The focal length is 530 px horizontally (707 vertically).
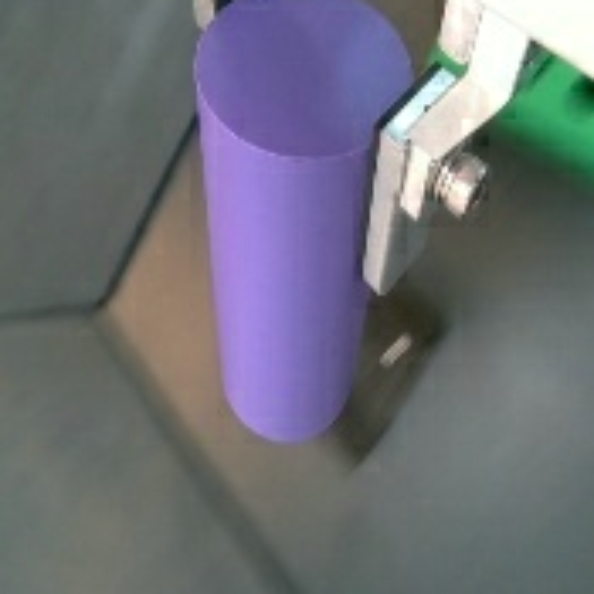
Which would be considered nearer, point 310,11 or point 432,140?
point 432,140

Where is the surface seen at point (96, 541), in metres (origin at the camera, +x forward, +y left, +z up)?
(0.467, 0.177, -0.162)

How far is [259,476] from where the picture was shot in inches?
19.25

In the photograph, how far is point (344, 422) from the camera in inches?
16.86

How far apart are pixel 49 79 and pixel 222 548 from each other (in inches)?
14.23

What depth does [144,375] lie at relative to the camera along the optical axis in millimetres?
546

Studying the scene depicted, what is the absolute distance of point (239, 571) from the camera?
470 mm

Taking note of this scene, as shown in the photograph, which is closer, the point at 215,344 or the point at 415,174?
the point at 415,174

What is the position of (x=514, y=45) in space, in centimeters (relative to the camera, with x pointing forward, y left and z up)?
(8.6, -3.6, 3.1)

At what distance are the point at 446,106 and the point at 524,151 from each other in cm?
34.0

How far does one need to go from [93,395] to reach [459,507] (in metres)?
0.35

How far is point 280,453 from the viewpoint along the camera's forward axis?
480 mm

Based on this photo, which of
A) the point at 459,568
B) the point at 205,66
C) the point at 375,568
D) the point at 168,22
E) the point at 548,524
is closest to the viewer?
the point at 205,66

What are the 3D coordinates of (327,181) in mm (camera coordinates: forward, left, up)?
(107, -6, 18)

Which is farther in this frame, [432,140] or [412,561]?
[412,561]

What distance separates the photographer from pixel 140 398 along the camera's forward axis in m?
0.53

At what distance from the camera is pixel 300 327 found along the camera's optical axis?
141 mm

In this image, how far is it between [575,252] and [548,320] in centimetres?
4.2

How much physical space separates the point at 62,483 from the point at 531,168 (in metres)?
0.45

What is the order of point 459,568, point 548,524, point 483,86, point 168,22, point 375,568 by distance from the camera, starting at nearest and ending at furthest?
1. point 483,86
2. point 548,524
3. point 459,568
4. point 375,568
5. point 168,22

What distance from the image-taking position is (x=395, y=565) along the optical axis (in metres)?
0.44

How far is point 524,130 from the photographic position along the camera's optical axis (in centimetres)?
38.9

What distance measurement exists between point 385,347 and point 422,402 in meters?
0.04
